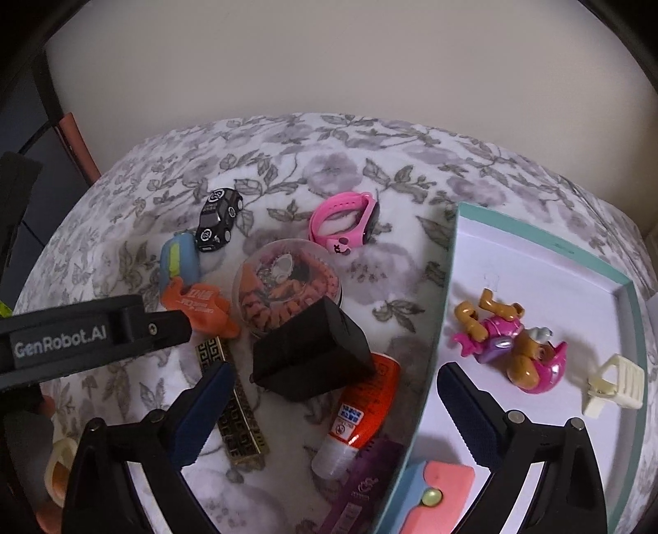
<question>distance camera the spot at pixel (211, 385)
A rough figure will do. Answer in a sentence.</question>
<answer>The z-distance from the camera to the spot at pixel (211, 385) is 3 in.</answer>
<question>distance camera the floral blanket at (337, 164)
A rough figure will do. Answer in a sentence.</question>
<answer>The z-distance from the camera to the floral blanket at (337, 164) is 10 in.</answer>
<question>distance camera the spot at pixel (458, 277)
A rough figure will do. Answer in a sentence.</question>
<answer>The z-distance from the camera to the spot at pixel (458, 277) is 7 in.</answer>
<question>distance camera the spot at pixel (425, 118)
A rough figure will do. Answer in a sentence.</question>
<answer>The z-distance from the camera to the spot at pixel (425, 118) is 12 in.</answer>
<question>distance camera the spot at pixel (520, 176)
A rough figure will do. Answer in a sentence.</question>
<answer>The z-distance from the camera to the spot at pixel (520, 176) is 10 in.</answer>
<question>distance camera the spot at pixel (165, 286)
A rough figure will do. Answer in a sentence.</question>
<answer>The z-distance from the camera to the spot at pixel (165, 286) is 7 in.</answer>
